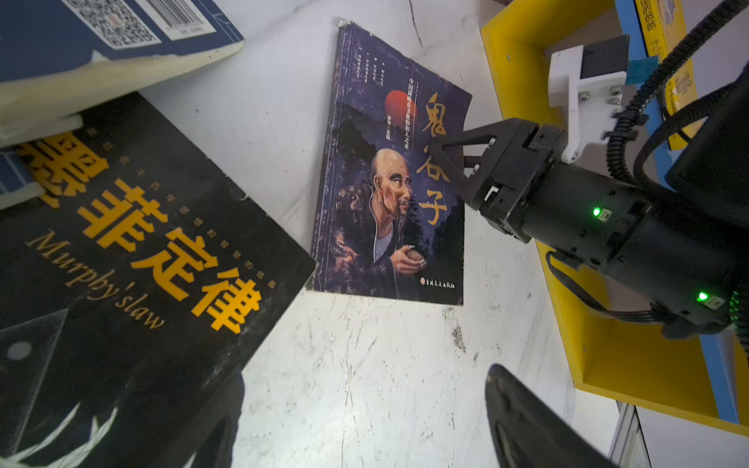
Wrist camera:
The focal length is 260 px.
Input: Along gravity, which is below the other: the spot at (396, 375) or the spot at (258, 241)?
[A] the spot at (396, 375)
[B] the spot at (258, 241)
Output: A
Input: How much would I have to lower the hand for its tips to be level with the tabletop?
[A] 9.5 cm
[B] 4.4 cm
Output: A
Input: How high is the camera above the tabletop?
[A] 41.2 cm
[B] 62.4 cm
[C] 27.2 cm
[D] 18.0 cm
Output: D
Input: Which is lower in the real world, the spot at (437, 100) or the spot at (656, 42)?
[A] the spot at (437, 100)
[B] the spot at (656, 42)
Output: A
